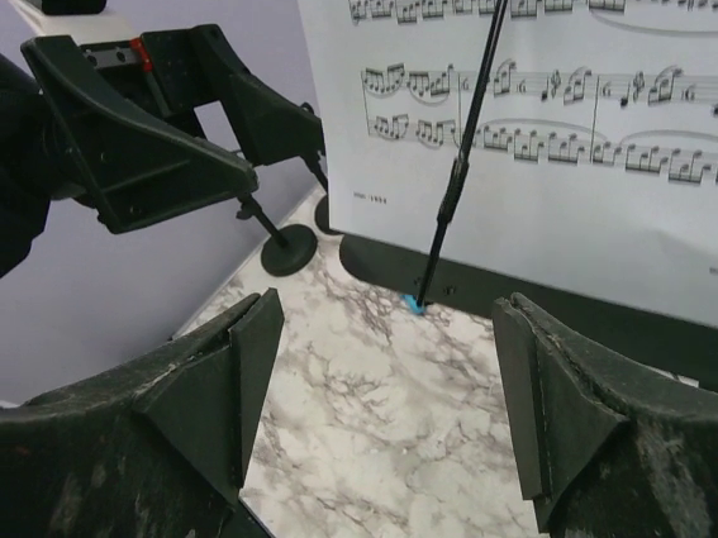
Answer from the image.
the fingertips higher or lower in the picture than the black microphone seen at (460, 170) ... Lower.
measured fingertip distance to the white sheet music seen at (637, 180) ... 8.6 centimetres.
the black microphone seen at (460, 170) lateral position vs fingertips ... Right 2.5 centimetres.
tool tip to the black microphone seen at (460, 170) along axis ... 5.7 centimetres.
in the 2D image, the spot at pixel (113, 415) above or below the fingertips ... Below.
